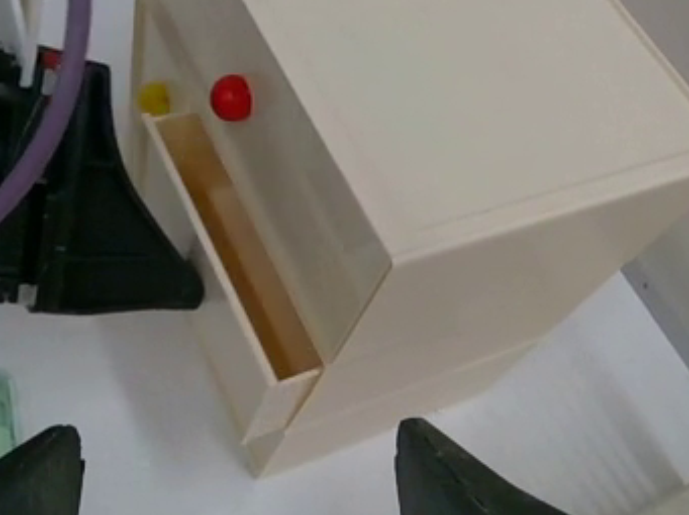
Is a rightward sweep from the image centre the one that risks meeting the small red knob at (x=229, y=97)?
no
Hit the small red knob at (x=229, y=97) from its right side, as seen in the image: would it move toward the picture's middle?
no
